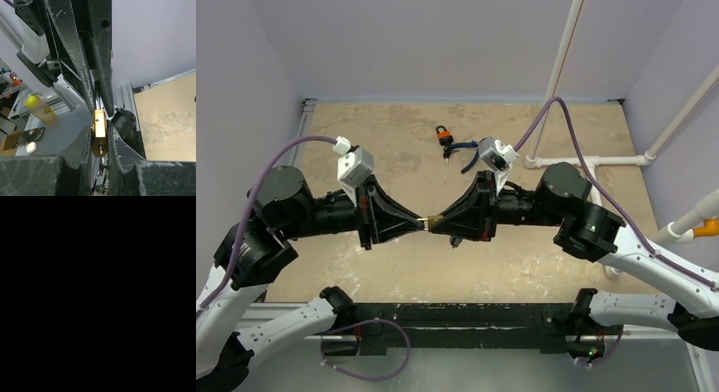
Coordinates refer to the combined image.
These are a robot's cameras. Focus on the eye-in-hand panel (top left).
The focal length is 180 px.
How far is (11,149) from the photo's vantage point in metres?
1.408

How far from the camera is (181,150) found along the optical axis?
503 millimetres

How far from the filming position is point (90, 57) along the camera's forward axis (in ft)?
0.546

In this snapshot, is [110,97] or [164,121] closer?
[110,97]

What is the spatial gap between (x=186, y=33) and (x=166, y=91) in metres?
0.223

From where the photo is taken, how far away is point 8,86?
1.530 meters

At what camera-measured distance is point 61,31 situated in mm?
151

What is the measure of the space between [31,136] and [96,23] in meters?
0.805

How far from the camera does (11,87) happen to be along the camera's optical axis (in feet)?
4.791

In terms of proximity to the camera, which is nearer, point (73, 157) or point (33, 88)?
point (73, 157)

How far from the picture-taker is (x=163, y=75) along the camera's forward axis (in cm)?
76.8

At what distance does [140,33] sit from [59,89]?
1.176 ft

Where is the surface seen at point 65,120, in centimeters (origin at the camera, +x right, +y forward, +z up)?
(-15.4, 83.8, -10.3)

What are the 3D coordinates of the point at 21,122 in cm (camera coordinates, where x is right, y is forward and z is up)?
(-52.6, 122.1, -16.4)

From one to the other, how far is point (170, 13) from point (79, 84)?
0.557 meters

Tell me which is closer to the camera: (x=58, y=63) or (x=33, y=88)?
(x=58, y=63)

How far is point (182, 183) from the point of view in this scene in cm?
3.0
